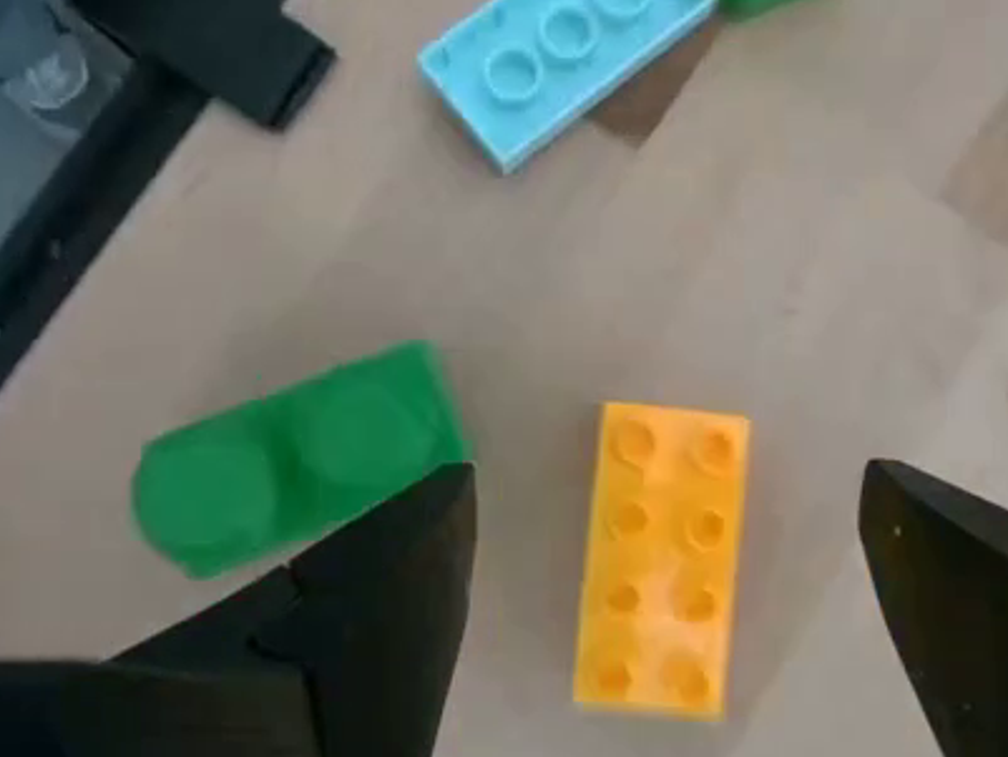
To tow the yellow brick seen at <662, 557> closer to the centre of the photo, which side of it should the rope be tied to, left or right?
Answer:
left
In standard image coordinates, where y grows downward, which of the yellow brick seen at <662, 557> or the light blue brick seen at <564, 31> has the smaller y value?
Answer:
the light blue brick
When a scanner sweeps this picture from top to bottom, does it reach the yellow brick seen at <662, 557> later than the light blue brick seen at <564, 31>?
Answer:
yes
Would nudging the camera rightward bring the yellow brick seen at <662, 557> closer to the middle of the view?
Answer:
yes
